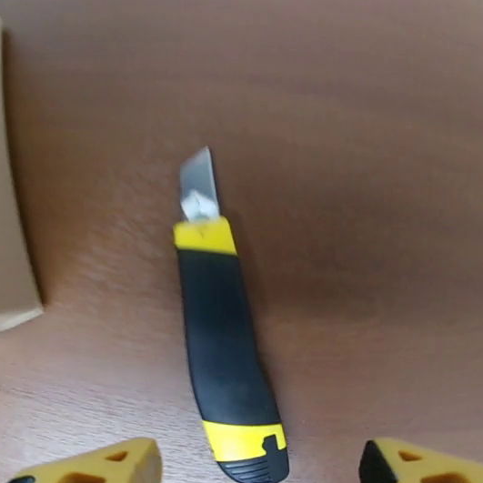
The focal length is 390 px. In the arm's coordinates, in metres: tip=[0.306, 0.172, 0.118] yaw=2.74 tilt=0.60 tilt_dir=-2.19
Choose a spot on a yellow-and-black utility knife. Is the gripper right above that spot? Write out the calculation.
Yellow-and-black utility knife: at (223, 337)
Going straight down, the gripper lands at: (246, 381)
Gap right in the image ≈ -0.011 m
Gap up in the image ≈ 0.023 m
Image right, in the arm's axes = (cos(yaw), sin(yaw)) = (cos(2.74), sin(2.74)) = (-0.920, 0.391)
Image up, in the arm's axes = (-sin(yaw), cos(yaw)) = (-0.391, -0.920)
Move = gap right * image right + gap up * image up = -0.011 * (-0.920, 0.391) + 0.023 * (-0.391, -0.920) = (0.001, -0.025) m
Goal = tip + move = (0.306, 0.172) + (0.001, -0.025) = (0.307, 0.147) m
Length of the move = sqrt(0.001^2 + (-0.025)^2) = 0.025 m
Lined up (within 0.02 m)? 0.025 >= 0.02, so no
